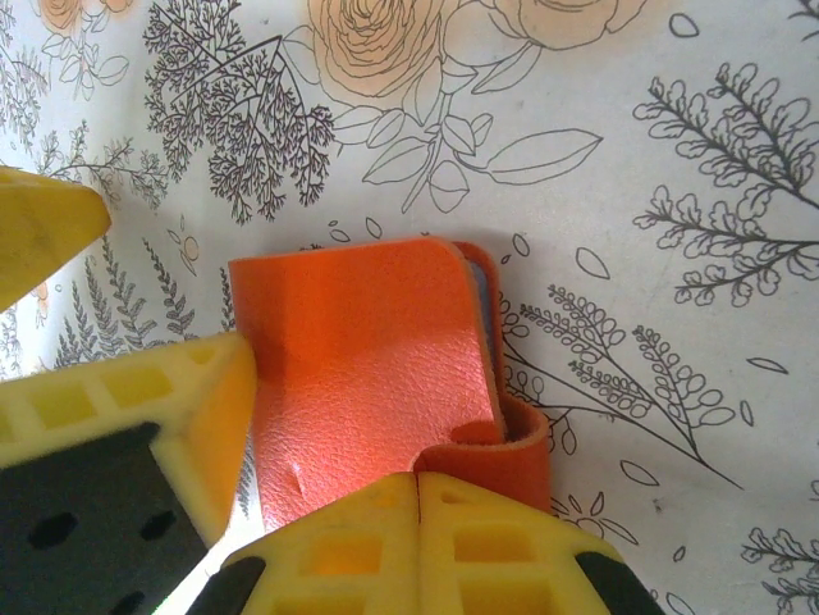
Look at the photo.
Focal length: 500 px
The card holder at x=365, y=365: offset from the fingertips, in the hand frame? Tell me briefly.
Should be 0.4in left, 0.7in up and 0.7in forward.
